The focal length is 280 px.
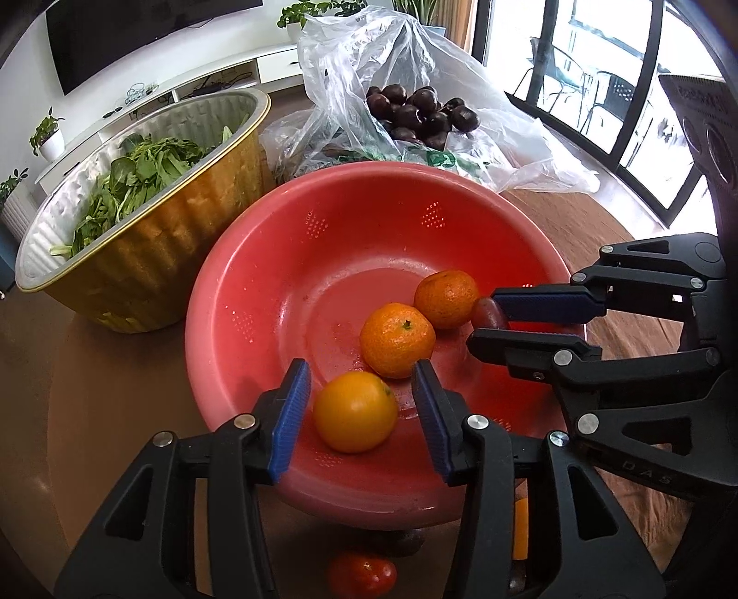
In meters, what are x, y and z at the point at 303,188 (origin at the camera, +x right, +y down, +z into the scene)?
(-0.034, -0.066, 0.164)

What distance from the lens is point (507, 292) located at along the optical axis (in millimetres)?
124

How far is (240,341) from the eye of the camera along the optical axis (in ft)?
0.433

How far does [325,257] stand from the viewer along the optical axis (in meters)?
0.189

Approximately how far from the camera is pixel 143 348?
0.538 ft

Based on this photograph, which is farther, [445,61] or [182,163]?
[445,61]

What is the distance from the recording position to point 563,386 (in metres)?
0.076

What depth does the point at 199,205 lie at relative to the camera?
0.422 feet

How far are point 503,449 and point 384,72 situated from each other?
14.09 inches

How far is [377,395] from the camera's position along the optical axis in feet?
0.387

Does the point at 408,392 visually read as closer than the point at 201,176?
No

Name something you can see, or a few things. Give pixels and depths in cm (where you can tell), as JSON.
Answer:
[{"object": "tomato", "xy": [362, 574]}, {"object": "clear plastic bag", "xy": [415, 69]}, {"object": "yellow-orange fruit", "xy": [355, 411], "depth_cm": 11.3}, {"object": "red colander bowl", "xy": [286, 258], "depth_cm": 17.1}, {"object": "small dark red grape-like fruit", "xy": [487, 314], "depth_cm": 12.6}]

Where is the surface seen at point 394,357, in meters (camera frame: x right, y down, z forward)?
(0.016, 0.030, 0.135)

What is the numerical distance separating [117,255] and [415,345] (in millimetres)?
156

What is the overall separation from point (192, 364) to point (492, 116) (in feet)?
1.104

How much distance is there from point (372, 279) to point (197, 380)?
0.413 feet

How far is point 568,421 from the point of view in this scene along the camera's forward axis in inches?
2.54

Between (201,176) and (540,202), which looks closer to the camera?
(201,176)
